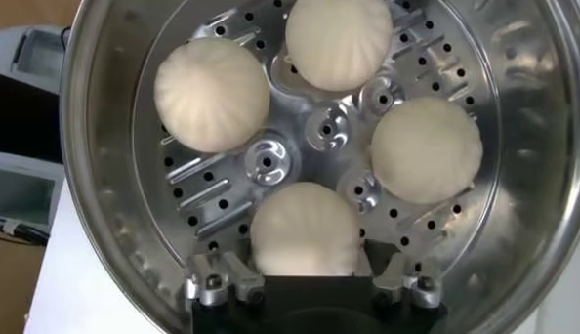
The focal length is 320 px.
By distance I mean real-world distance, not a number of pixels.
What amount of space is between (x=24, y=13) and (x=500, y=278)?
1.478m

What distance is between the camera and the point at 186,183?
0.234 meters

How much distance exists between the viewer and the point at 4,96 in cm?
67.2

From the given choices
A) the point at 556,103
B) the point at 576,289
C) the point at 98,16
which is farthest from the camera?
the point at 576,289

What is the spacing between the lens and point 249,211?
0.237 meters

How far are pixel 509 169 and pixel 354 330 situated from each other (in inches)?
7.27

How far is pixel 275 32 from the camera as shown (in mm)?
245

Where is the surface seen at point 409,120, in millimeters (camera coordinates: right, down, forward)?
(82, -32, 221)

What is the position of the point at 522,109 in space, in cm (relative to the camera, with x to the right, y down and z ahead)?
(16.4, -4.0, 22.5)

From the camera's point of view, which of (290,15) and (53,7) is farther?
(53,7)

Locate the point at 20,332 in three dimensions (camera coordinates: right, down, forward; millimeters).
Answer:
(-868, 532, 1035)

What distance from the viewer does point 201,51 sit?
203 mm

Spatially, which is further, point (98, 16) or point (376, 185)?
point (376, 185)

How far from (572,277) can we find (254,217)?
39.3cm

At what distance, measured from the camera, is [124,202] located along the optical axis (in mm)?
196

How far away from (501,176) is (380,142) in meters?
0.100

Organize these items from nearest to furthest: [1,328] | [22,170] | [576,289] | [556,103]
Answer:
[556,103], [576,289], [22,170], [1,328]

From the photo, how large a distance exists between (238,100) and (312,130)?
2.56 inches

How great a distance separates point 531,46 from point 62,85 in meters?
0.277

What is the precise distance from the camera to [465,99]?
0.827 feet

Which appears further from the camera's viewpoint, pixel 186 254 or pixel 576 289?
pixel 576 289

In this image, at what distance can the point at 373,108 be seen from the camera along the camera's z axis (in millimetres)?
248

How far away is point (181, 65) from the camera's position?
0.201 m
